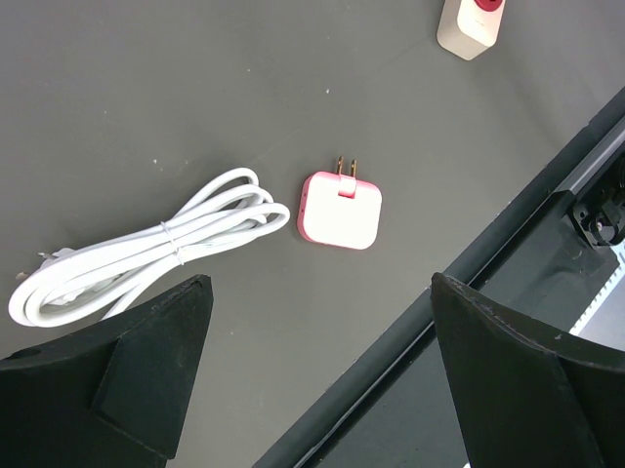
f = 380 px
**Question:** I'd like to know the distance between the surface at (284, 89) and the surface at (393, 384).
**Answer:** About 0.269 metres.

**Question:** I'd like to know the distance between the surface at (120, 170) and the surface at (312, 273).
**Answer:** About 0.162 metres.

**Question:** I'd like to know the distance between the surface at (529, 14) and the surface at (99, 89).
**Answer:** About 0.420 metres.

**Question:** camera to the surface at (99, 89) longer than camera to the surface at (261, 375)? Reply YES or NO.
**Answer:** NO.

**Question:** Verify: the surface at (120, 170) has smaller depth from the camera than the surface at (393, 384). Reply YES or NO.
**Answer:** YES.

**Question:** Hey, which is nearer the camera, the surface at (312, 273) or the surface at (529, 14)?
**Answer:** The surface at (312, 273).

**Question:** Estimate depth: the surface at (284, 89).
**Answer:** About 0.305 metres.

